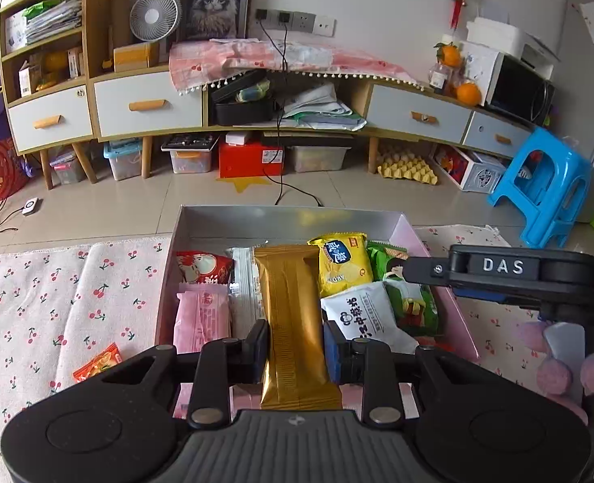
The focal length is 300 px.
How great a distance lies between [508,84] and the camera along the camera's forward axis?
2.904ft

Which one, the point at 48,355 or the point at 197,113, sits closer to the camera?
the point at 48,355

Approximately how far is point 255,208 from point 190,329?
0.157 m

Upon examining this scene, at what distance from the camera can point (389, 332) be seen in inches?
7.86

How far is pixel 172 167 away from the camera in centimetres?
105.0

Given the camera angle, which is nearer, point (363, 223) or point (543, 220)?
point (363, 223)

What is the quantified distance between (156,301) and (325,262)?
0.165 meters

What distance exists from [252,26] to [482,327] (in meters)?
1.140

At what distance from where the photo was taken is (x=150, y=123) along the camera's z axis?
83.6 centimetres

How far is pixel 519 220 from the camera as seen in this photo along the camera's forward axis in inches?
44.76

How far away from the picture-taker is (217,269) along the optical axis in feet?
0.821

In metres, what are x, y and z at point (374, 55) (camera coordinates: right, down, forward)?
(0.323, -0.781, 1.056)

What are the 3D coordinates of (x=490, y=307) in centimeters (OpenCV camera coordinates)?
(23.3, 7.6, 30.2)

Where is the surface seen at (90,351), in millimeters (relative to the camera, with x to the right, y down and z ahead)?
(-178, 92, 201)

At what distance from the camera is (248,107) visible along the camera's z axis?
0.864 metres

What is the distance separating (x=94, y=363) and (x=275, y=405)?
0.564 feet

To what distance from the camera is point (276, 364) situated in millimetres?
132

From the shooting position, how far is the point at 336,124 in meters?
0.945

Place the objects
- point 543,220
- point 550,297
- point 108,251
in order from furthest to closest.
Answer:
point 543,220
point 108,251
point 550,297

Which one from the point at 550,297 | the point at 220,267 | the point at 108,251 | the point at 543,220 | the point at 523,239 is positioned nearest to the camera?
the point at 550,297

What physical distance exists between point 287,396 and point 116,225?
877 mm

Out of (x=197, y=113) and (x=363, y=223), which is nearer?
(x=363, y=223)

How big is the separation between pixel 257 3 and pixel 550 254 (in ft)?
3.896
